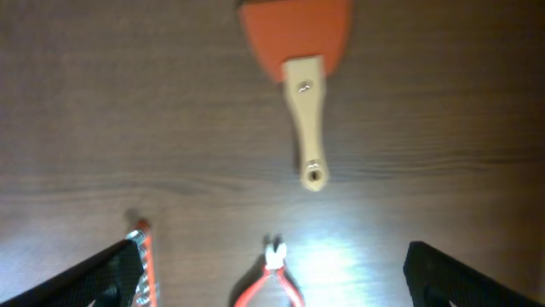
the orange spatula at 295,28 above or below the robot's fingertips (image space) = Above
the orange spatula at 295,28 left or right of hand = Right
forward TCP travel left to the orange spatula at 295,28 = 0.209 m
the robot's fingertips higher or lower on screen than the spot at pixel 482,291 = Higher
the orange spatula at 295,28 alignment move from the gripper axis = 0.023 m to the right, 0.070 m up
